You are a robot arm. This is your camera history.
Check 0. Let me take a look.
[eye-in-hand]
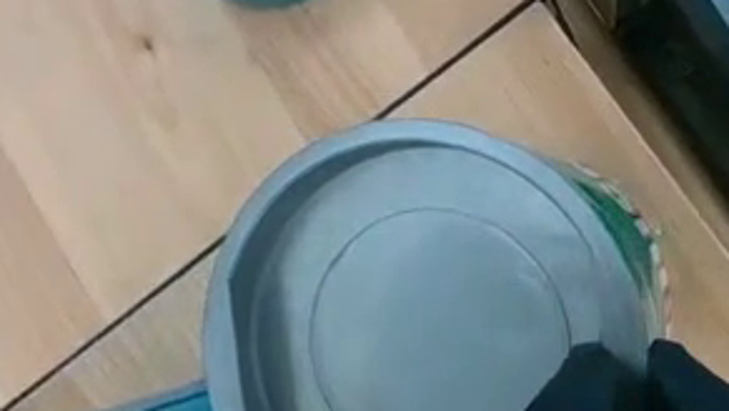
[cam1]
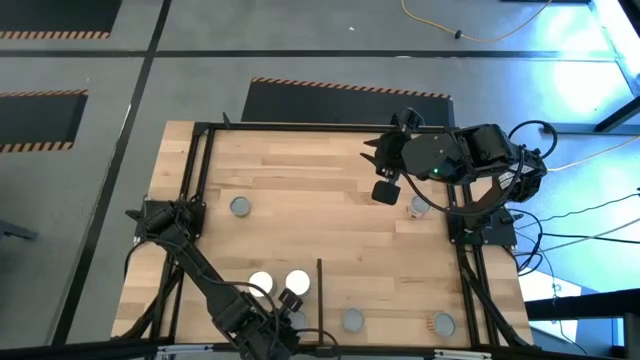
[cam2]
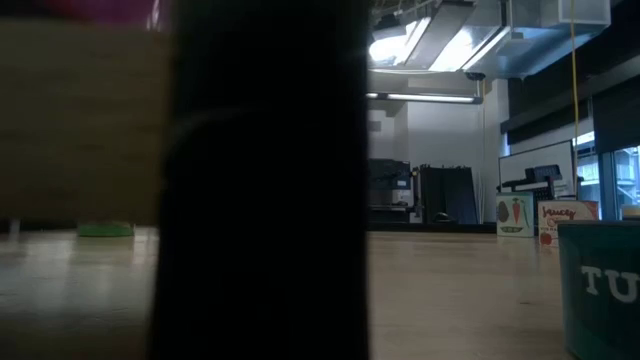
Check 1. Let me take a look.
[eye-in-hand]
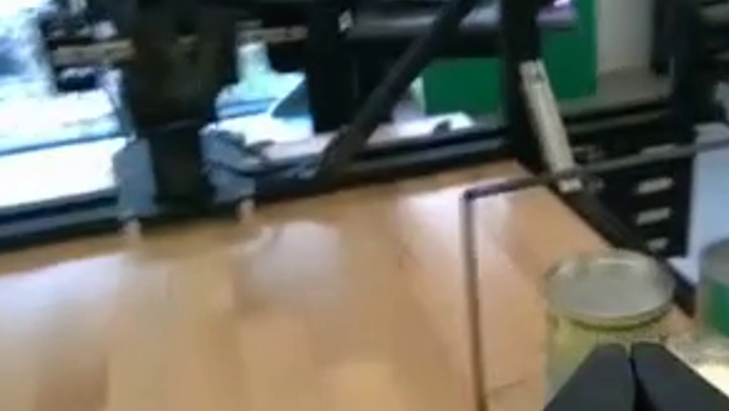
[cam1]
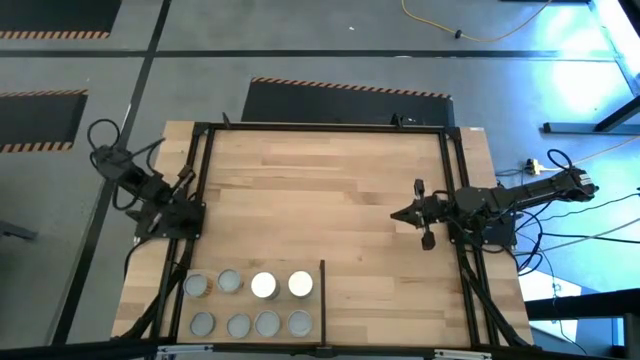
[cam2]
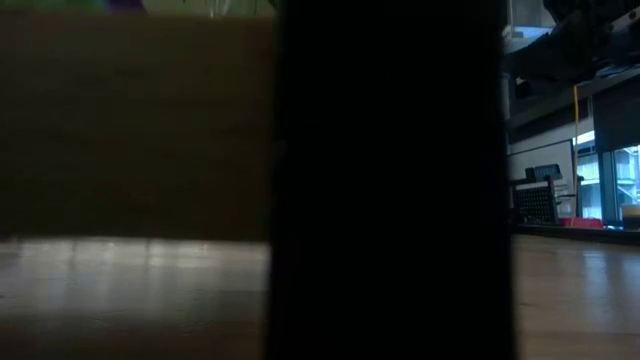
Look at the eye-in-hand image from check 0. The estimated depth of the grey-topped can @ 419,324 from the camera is 12 centimeters.
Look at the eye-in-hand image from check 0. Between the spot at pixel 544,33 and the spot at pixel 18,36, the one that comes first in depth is the spot at pixel 544,33.
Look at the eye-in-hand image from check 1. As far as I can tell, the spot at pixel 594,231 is 76 centimeters from the camera.
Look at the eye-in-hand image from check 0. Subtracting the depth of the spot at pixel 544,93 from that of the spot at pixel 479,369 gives -10 centimeters.
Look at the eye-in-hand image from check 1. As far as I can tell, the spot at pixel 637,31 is 336 centimeters from the camera.
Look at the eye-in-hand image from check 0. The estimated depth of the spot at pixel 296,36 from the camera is 28 centimeters.
